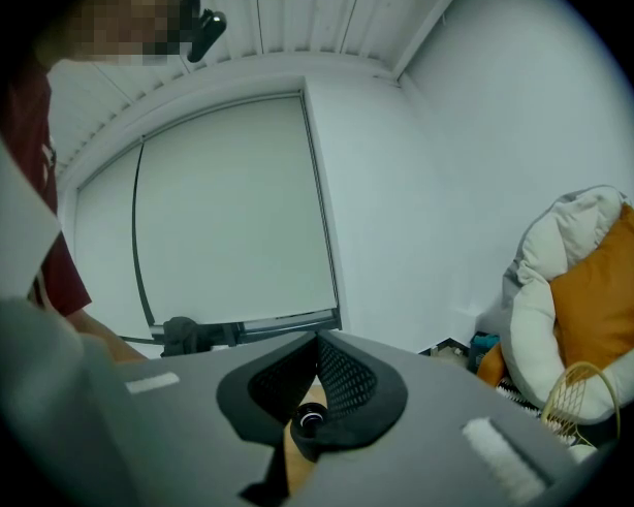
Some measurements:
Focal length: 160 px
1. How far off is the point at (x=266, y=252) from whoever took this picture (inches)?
about 42.0 inches
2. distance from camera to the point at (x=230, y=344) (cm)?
about 107.9 centimetres
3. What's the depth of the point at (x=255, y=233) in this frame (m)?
about 1.057 metres
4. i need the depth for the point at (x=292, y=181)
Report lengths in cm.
about 108.3 centimetres
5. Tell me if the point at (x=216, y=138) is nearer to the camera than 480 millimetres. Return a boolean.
false
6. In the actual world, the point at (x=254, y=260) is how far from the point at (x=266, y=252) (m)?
about 0.108 metres
